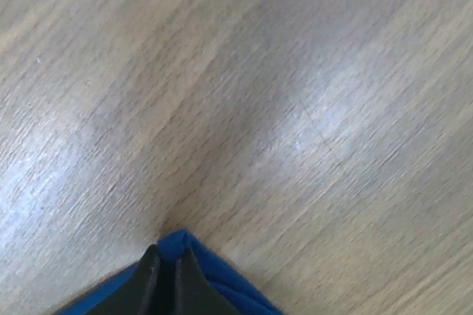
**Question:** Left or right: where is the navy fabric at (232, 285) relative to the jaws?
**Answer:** right

